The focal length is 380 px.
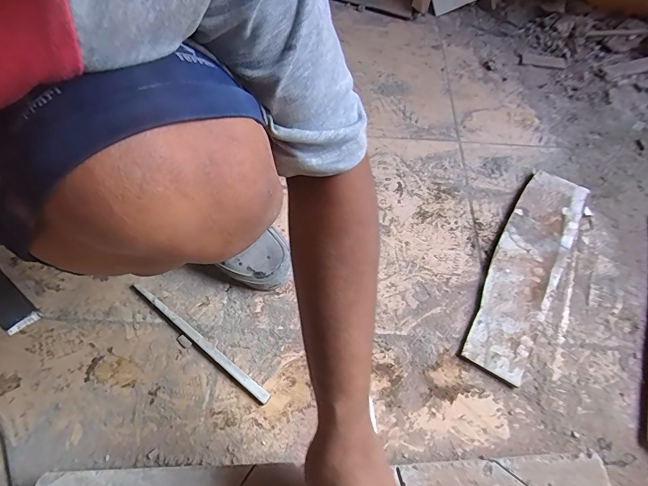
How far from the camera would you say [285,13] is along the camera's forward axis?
0.658ft

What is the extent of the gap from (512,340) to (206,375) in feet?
1.43

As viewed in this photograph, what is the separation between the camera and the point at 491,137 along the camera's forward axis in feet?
2.47

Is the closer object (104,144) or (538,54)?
(104,144)

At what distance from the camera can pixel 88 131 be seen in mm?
152

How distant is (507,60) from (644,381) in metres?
0.71

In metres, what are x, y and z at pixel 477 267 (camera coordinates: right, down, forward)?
(0.248, 0.039, 0.610)

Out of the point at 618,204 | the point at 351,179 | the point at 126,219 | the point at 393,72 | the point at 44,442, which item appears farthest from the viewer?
the point at 393,72

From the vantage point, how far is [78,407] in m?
0.49

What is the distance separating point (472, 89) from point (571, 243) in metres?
0.40

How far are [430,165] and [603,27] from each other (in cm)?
62.6

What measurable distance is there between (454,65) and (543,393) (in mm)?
711

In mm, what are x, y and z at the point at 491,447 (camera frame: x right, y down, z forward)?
(214, 261, 483)

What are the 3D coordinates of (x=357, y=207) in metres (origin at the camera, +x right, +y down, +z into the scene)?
(0.027, -0.029, 0.306)

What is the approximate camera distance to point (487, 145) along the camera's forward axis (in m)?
0.74

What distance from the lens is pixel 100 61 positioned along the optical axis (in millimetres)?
150

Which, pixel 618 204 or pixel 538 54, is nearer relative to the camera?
pixel 618 204

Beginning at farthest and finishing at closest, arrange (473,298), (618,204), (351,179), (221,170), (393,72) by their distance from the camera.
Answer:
1. (393,72)
2. (618,204)
3. (473,298)
4. (351,179)
5. (221,170)

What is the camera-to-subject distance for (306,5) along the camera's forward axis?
20.5 cm

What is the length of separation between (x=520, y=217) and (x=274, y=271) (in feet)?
1.40

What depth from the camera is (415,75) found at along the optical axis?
84.8 cm

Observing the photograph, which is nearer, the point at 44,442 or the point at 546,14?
the point at 44,442

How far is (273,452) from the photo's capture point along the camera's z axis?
0.47 meters
